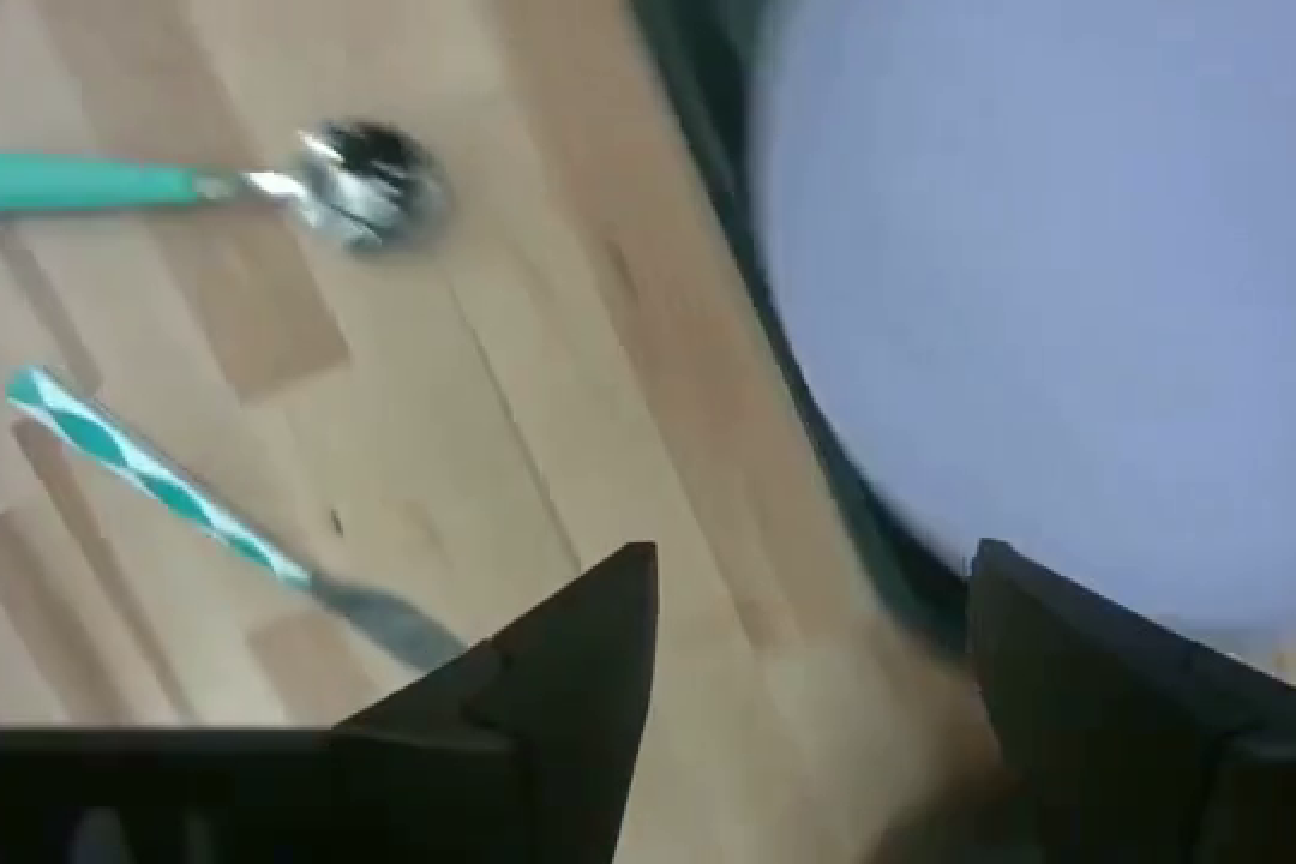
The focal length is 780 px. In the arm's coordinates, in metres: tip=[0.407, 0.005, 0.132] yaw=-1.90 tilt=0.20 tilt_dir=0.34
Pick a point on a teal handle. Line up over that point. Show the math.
Teal handle: at (18, 181)
Where the gripper would land: (827, 431)
Error right in the picture ≈ -0.253 m
Error up in the picture ≈ 0.069 m
Picture right, in the arm's axes = (cos(yaw), sin(yaw)) = (cos(-1.90), sin(-1.90)) = (-0.323, -0.946)
Picture up, in the arm's axes = (-sin(yaw), cos(yaw)) = (0.946, -0.323)
Move = error right × picture right + error up × picture up = -0.253 × (-0.323, -0.946) + 0.069 × (0.946, -0.323) = (0.147, 0.217) m
Goal = tip + move = (0.407, 0.005) + (0.147, 0.217) = (0.554, 0.222) m
Distance to move = √(0.147² + 0.217²) = 0.262 m
Already lined up (within 0.02 m)? 0.262 ≥ 0.02, so no
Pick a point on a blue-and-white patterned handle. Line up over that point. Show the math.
Blue-and-white patterned handle: at (54, 406)
Where the gripper would land: (827, 431)
Error right in the picture ≈ -0.257 m
Error up in the picture ≈ -0.003 m
Picture right, in the arm's axes = (cos(yaw), sin(yaw)) = (cos(-1.90), sin(-1.90)) = (-0.323, -0.946)
Picture up, in the arm's axes = (-sin(yaw), cos(yaw)) = (0.946, -0.323)
Move = error right × picture right + error up × picture up = -0.257 × (-0.323, -0.946) + (-0.003) × (0.946, -0.323) = (0.080, 0.244) m
Goal = tip + move = (0.407, 0.005) + (0.080, 0.244) = (0.487, 0.249) m
Distance to move = √(0.080² + 0.244²) = 0.257 m
Already lined up (within 0.02 m)? 0.257 ≥ 0.02, so no
